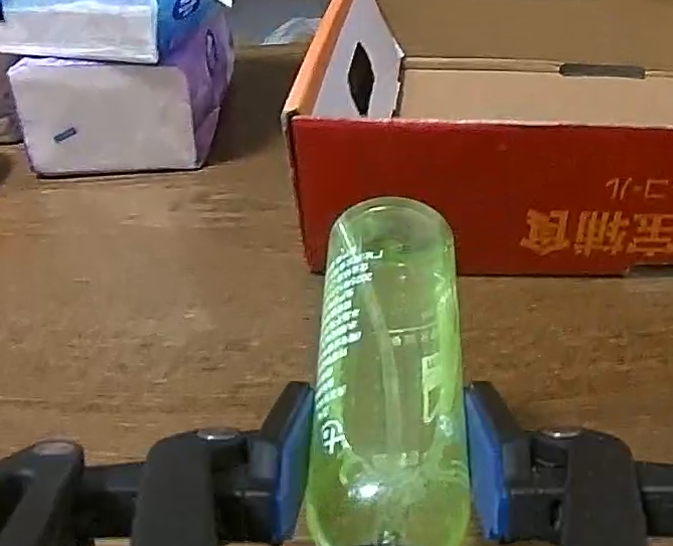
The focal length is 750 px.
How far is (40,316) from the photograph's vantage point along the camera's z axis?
29.3 cm

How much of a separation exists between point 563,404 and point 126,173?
0.255 metres

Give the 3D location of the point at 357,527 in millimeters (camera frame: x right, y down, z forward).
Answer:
(3, 43, 122)

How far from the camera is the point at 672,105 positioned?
1.357 feet

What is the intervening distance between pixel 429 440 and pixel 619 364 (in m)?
0.144

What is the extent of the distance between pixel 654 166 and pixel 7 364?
0.253 meters

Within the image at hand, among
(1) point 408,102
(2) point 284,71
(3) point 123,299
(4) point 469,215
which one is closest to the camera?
(4) point 469,215

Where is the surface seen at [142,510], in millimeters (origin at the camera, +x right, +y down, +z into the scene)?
(-23, 28, 83)

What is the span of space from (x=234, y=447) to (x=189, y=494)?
0.019m

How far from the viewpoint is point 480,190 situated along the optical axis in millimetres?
268

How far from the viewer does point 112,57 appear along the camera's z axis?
0.342 metres

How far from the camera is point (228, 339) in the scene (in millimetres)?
277

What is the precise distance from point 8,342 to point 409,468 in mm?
210

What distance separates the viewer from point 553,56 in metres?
0.451

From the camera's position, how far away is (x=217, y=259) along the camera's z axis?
1.036 ft

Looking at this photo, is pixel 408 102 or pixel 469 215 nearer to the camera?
pixel 469 215

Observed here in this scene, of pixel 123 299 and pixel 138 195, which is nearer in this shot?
pixel 123 299

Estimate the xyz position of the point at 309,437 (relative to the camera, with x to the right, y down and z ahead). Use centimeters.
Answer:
(-0.5, 3.0, 13.4)

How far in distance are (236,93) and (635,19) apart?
25.7 cm

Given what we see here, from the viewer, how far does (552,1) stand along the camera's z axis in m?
0.431

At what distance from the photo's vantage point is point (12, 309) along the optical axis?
297 mm

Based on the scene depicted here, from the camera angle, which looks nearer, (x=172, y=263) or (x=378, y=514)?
(x=378, y=514)

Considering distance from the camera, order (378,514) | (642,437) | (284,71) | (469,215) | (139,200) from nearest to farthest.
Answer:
(378,514)
(642,437)
(469,215)
(139,200)
(284,71)
